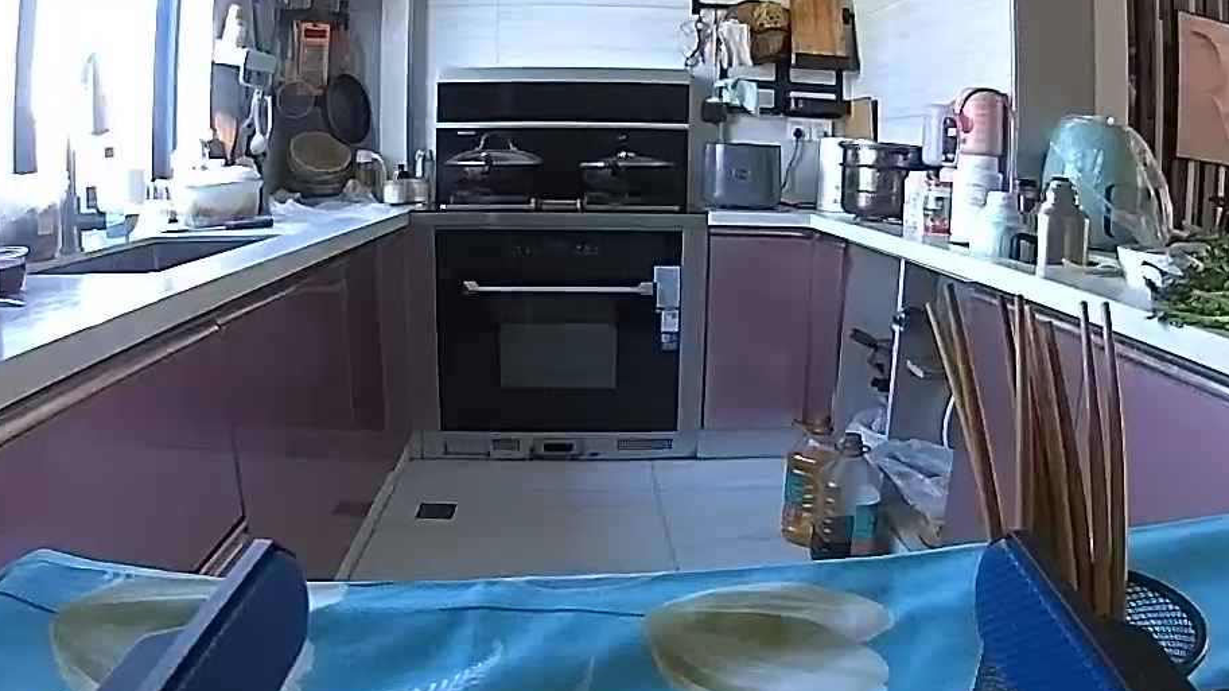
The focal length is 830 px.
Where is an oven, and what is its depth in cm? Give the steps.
Pixel: (562, 329)
Opposite edges: (427, 334), (701, 334)
Size in the image = 701 - 427 = 274 px
Physical size ≈ 84.6 cm
Depth = focal length · physical size / size in the image = 830 · 84.6 / 274 = 256.3 cm
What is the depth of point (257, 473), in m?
1.223
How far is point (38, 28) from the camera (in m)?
1.420
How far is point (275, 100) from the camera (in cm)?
251.2
